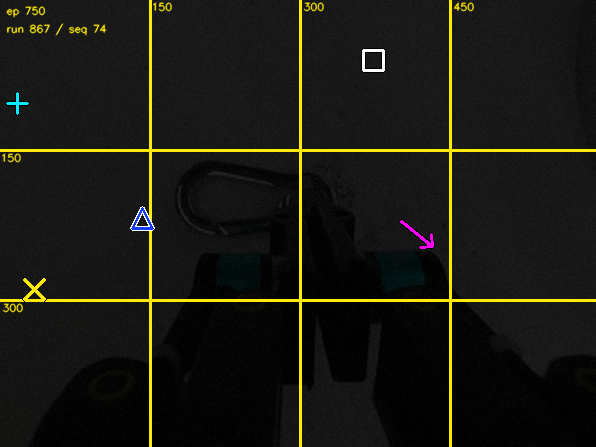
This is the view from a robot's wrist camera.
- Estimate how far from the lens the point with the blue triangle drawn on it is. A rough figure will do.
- 0.13 metres
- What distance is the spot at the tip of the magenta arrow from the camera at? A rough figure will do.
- 0.14 metres
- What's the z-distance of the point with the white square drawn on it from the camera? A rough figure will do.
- 0.14 metres
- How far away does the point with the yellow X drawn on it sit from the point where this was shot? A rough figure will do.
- 0.12 metres
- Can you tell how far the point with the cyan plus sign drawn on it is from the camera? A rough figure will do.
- 0.12 metres
